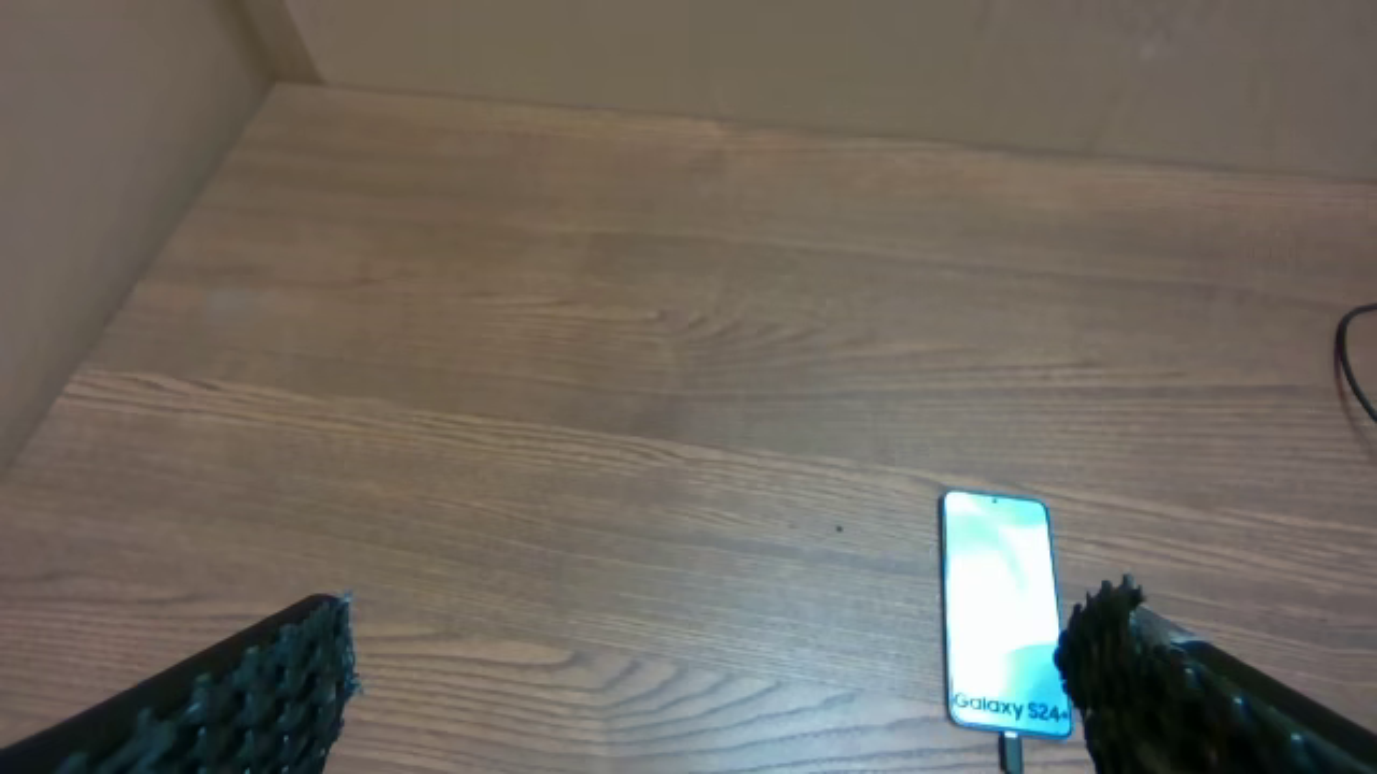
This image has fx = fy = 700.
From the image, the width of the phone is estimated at 8 cm.
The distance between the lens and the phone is 44 cm.
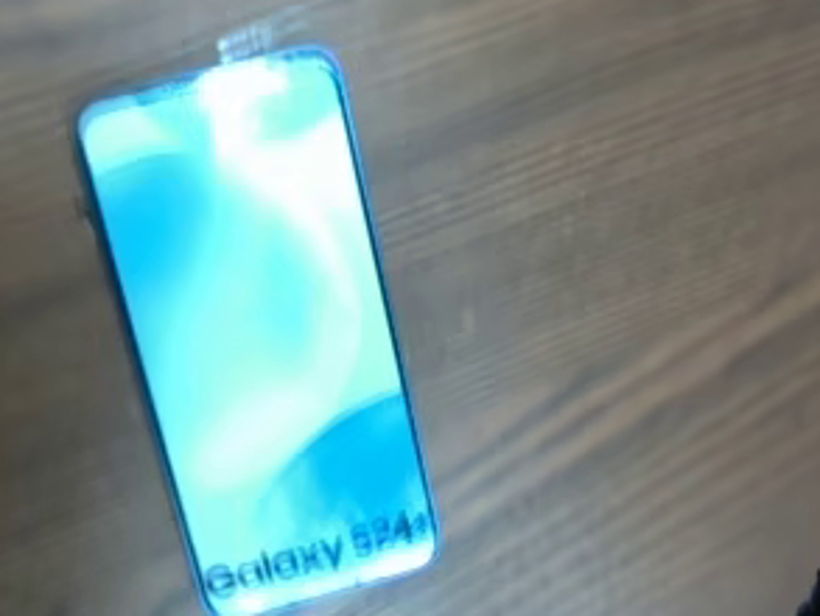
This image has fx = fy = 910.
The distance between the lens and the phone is 25 cm.
